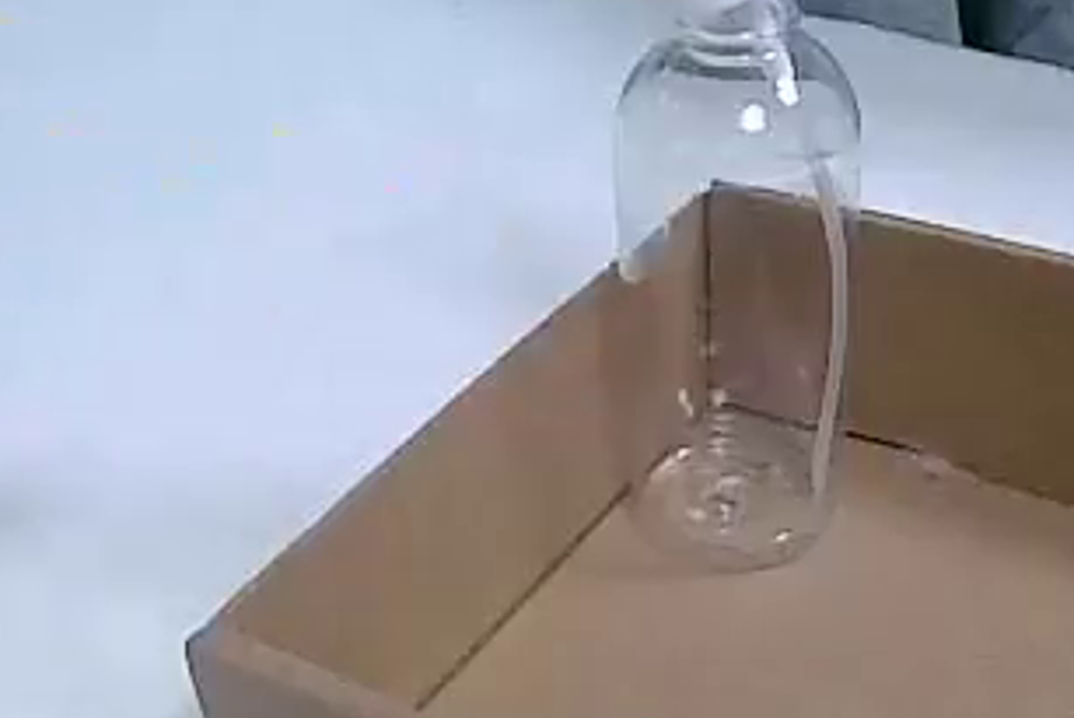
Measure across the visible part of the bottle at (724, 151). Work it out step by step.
Real span ≈ 4.2 cm
Edge pixels: (615, 160), (860, 142)
Span in the image = √((860 − 615)² + (160 − 142)²) = 246 px
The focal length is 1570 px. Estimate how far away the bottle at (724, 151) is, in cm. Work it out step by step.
Distance from the camera = focal length × real span / span in the image = 1570 × 4.2 / 246 = 26.8 cm
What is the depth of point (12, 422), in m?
0.349
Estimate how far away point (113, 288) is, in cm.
39.2
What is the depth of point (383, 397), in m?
0.359
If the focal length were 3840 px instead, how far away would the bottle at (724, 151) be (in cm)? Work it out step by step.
Distance from the camera = focal length × real span / span in the image = 3840 × 4.2 / 246 = 65.6 cm
